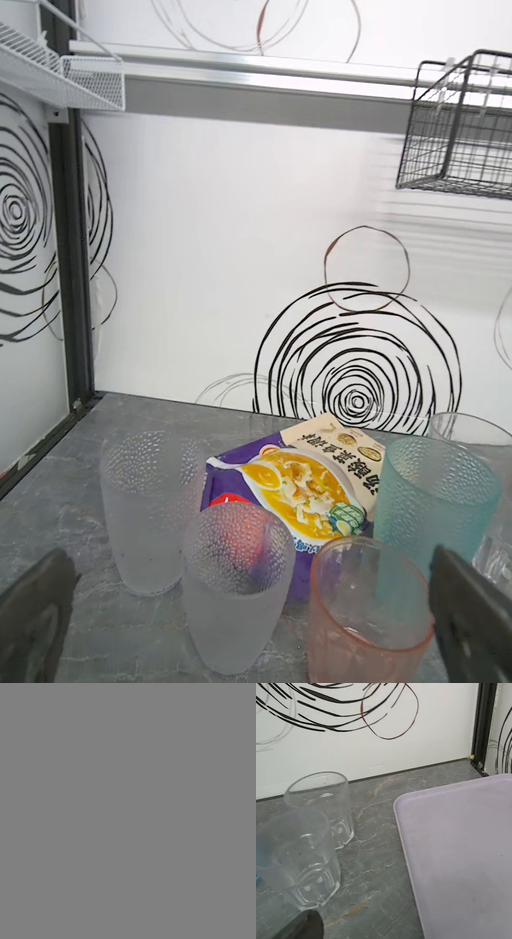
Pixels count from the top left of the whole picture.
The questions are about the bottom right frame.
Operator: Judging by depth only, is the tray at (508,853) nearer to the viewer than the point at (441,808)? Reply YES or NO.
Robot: YES
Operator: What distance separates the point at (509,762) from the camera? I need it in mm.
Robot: About 437 mm from the camera.
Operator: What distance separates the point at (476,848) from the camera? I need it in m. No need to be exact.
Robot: The depth is 0.31 m.
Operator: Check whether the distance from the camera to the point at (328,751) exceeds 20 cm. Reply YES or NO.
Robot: YES
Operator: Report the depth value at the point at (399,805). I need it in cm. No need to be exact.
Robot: I'd estimate 41 cm.
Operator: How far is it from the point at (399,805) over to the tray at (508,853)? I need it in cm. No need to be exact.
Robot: roughly 20 cm
